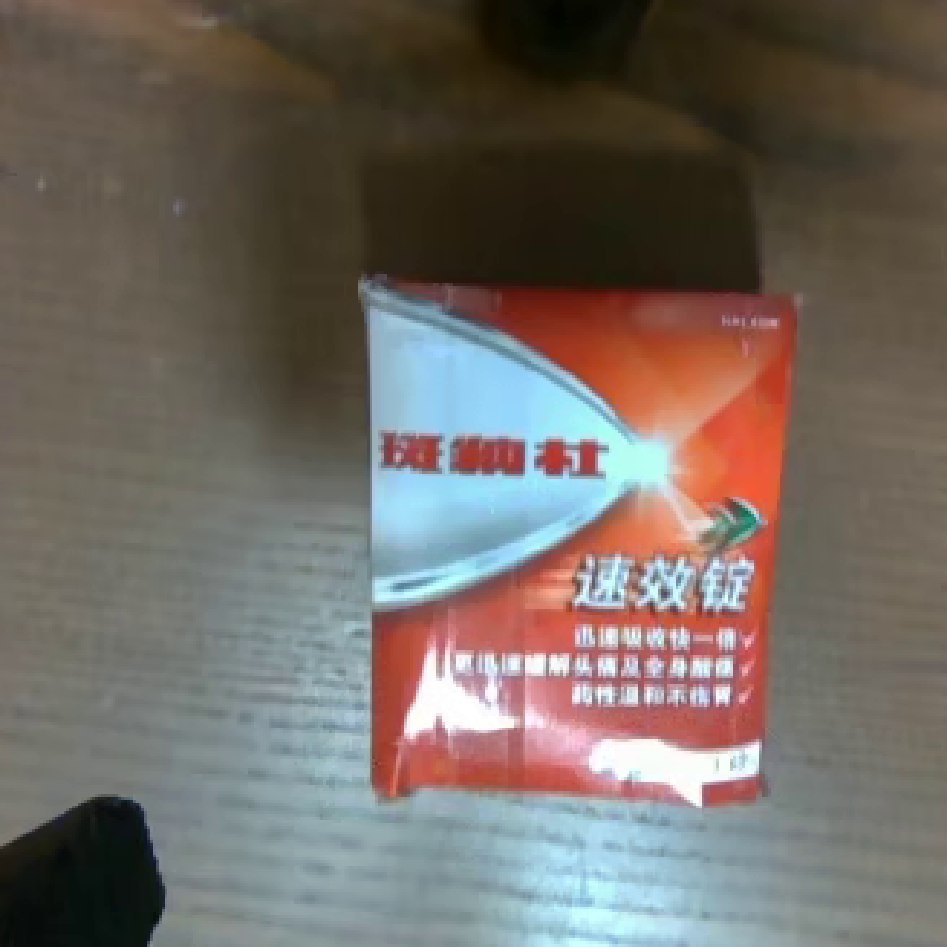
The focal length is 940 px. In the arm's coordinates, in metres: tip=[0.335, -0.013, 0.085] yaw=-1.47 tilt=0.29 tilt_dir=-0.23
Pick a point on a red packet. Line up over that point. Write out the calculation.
Red packet: pixel (578, 538)
Going straight down, the gripper lands at: (537, 652)
Error right in the picture ~ 0.007 m
Error up in the picture ~ 0.018 m
Picture right, in the arm's axes = (cos(yaw), sin(yaw)) = (cos(-1.47), sin(-1.47)) = (0.101, -0.995)
Picture up, in the arm's axes = (-sin(yaw), cos(yaw)) = (0.995, 0.101)
Move = error right * picture right + error up * picture up = 0.007 * (0.101, -0.995) + 0.018 * (0.995, 0.101) = (0.019, -0.005) m
Target = tip + move = (0.335, -0.013) + (0.019, -0.005) = (0.354, -0.018) m
Length of the move = sqrt(0.019**2 + (-0.005)**2) = 0.01965 m
Lined up before the move (within 0.02 m)? 0.01965 < 0.02, so yes
